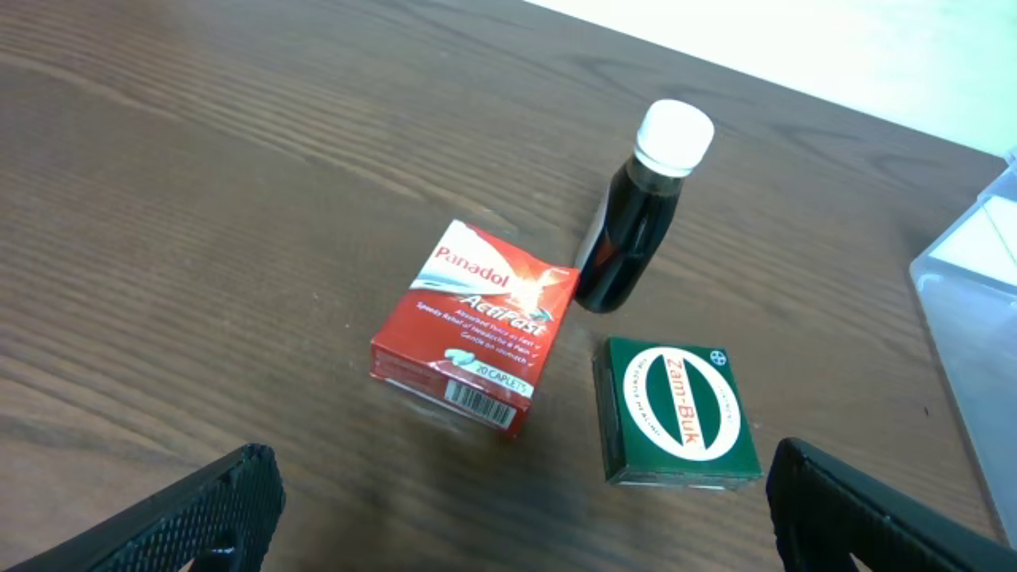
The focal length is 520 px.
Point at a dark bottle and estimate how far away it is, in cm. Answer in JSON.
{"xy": [633, 215], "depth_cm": 24.1}
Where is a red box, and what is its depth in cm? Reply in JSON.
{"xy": [464, 340], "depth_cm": 22.3}
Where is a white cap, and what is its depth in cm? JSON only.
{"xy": [676, 129], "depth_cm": 21.9}
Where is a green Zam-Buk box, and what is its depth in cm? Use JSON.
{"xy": [676, 436], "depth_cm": 22.1}
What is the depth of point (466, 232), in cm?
26.4
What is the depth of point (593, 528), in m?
0.214
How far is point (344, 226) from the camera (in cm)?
29.0
